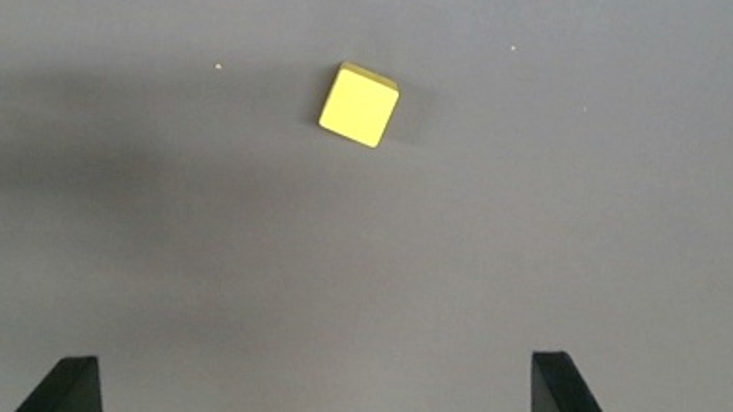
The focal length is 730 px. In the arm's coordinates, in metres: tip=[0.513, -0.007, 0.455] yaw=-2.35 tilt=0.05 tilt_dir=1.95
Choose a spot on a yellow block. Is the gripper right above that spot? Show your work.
Yellow block: at (357, 108)
Spot straight below the gripper: (357, 92)
Offset right in the image ≈ 0.001 m
Offset up in the image ≈ -0.013 m
Image right, in the arm's axes = (cos(yaw), sin(yaw)) = (cos(-2.35), sin(-2.35)) = (-0.703, -0.711)
Image up, in the arm's axes = (-sin(yaw), cos(yaw)) = (0.711, -0.703)
Move = offset right × image right + offset up × image up = 0.001 × (-0.703, -0.711) + (-0.013) × (0.711, -0.703) = (-0.010, 0.008) m
New position = tip + move = (0.513, -0.007) + (-0.010, 0.008) = (0.503, 0.001) m
Length of the move = √((-0.010)² + 0.008²) = 0.013 m
Lined up (within 0.02 m)? 0.013 < 0.02, so yes
